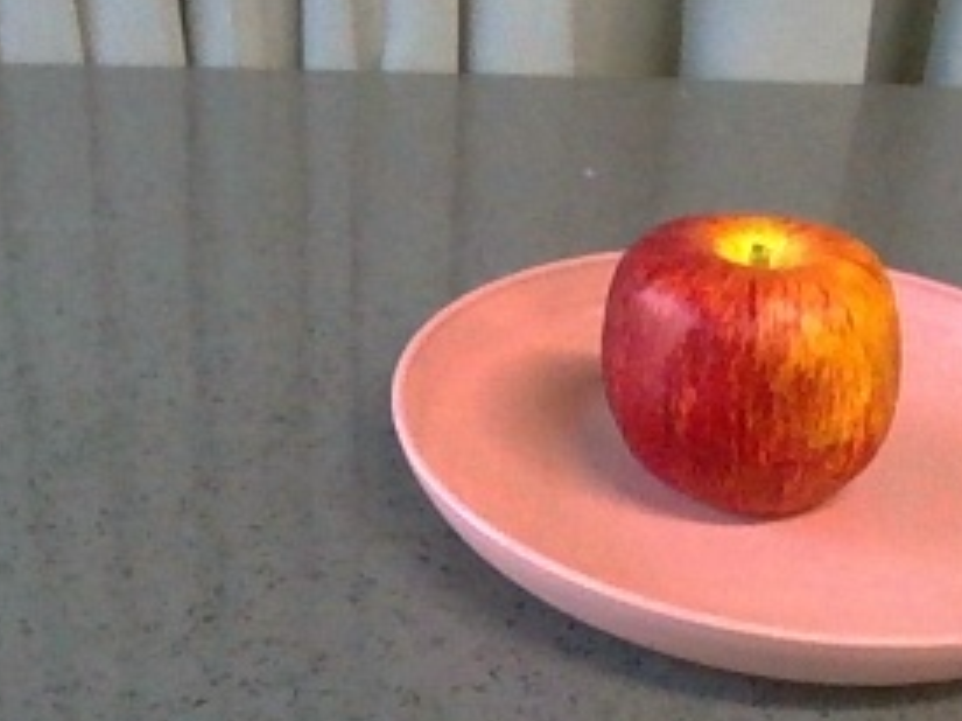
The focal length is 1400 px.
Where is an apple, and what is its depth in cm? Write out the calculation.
Position in the image: (746, 320)
Edges: (752, 215), (752, 516)
Size in the image = 516 - 215 = 301 px
Physical size ~ 7.2 cm
Depth = focal length * physical size / size in the image = 1400 * 7.2 / 301 = 33.5 cm
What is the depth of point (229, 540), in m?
0.337
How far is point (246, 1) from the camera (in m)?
0.703
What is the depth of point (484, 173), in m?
0.590
